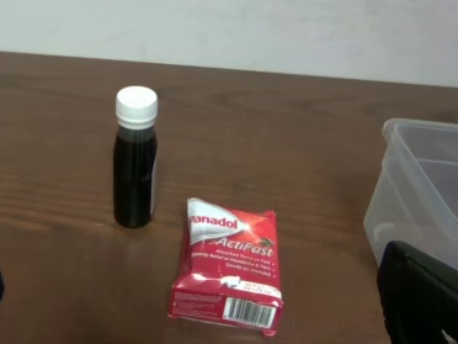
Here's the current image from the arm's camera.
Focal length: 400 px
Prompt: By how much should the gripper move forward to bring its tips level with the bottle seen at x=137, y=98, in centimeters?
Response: 18.9

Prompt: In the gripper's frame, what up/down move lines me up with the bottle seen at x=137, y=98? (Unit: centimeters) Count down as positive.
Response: 3.6

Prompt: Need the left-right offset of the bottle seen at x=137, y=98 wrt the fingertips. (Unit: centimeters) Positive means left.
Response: 3.0

